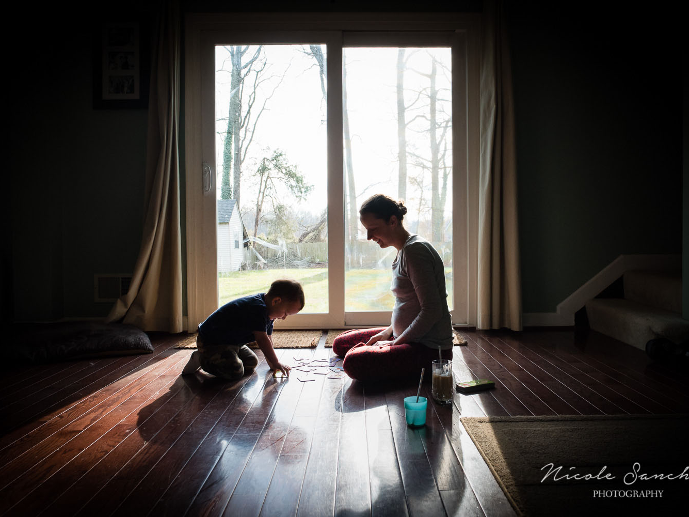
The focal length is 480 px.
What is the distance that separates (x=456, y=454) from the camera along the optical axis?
1507 mm

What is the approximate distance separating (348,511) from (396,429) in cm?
54

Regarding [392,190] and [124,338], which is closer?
[124,338]

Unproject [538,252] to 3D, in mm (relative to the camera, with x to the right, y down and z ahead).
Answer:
(1456, -47, 3622)

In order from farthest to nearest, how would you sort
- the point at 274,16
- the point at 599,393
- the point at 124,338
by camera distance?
the point at 274,16, the point at 124,338, the point at 599,393

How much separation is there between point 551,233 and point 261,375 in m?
2.42

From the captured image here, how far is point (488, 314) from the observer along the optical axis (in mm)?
3517

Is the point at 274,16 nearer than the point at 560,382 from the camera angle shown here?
No

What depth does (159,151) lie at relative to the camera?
137 inches

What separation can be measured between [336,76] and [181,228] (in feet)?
5.37

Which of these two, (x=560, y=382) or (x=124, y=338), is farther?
(x=124, y=338)

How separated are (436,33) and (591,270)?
2135 millimetres

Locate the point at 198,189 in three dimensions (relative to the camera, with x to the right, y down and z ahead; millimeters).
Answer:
(-1090, -514, 3608)

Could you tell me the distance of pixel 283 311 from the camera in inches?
92.9

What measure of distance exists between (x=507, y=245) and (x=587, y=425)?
190 centimetres

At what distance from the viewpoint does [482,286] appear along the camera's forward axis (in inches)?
137

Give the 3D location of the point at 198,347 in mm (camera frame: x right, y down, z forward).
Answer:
(-744, 457, 2463)

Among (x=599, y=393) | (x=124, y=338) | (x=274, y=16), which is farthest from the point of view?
(x=274, y=16)

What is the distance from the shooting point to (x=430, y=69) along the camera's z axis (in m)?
3.65

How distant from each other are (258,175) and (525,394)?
245cm

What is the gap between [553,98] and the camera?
142 inches

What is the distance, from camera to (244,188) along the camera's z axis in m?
3.66

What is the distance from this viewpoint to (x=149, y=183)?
3.45 m
